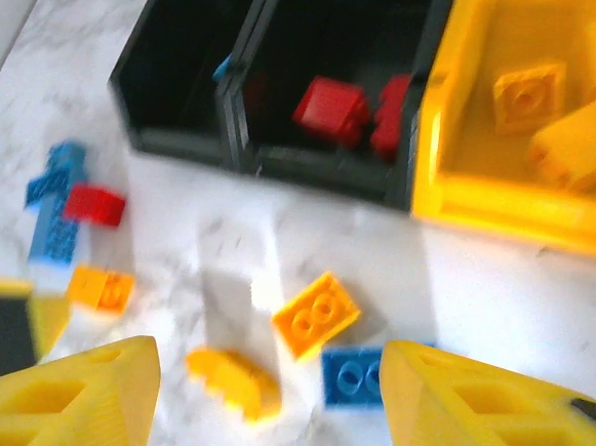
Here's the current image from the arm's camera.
Q1. Considering the black bin located at (355, 17) and the square yellow brick located at (528, 96), which is farther from the gripper's fingertip position?
(A) the black bin
(B) the square yellow brick
A1. (A) the black bin

Q2. which way from the jaws is the yellow bin located at (521, 19) in the image, right or left?
(A) left
(B) right
A2. (B) right

Q3. fingertips past the slanted yellow brick located at (323, 310) after moving the gripper 19 cm forward?
(A) No
(B) Yes
A3. (B) Yes

Q4. Is the slanted yellow brick located at (323, 310) on the left-hand side of the gripper?
(A) Yes
(B) No
A4. (B) No

Q5. Should the black bin located at (355, 17) go down or up in the frame in order to reach the slanted yellow brick located at (323, 310)?
(A) down
(B) up
A5. (A) down

Q6. The yellow bin located at (521, 19) doesn't move. Which direction in the frame, up or down, does the slanted yellow brick located at (323, 310) have to travel to reach it?
(A) down
(B) up
A6. (B) up

